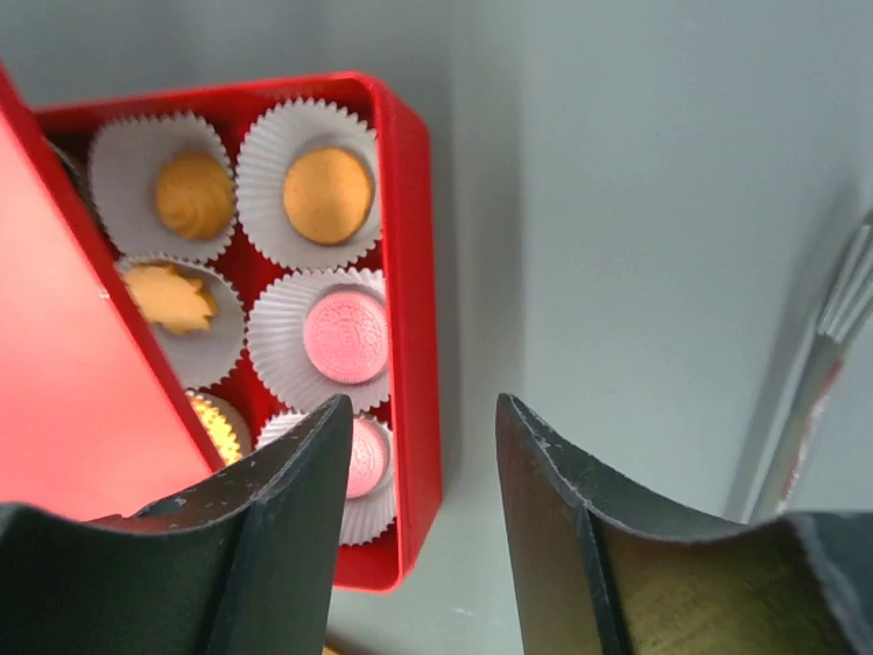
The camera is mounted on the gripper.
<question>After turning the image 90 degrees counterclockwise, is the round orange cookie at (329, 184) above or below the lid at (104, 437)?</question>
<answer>Above</answer>
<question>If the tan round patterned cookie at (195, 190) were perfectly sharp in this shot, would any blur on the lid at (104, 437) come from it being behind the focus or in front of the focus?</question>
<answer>In front of the focus</answer>
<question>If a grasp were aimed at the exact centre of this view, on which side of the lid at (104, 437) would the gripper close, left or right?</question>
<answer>Right</answer>
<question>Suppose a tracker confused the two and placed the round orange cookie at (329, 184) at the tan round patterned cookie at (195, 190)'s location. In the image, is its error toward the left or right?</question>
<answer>Left</answer>
